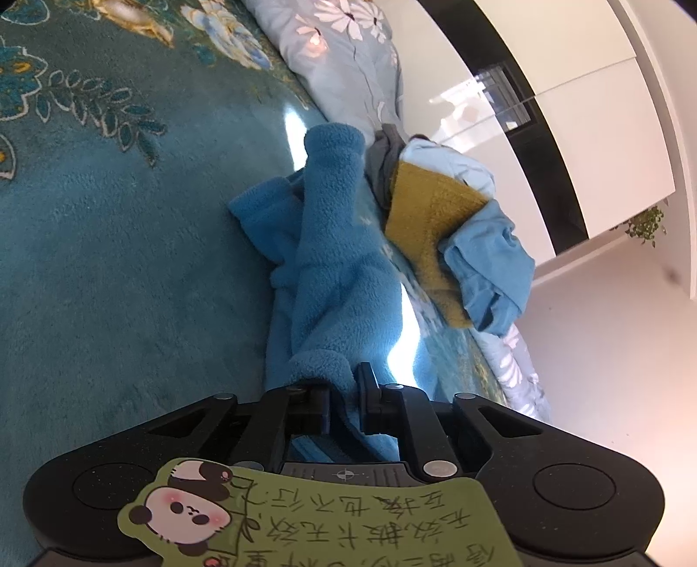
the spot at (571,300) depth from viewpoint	281.6 cm
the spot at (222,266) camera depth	17.1 cm
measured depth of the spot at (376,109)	74.1 cm
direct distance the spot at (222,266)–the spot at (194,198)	4.6 cm
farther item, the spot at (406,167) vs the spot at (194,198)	the spot at (406,167)
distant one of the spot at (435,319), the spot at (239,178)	the spot at (435,319)
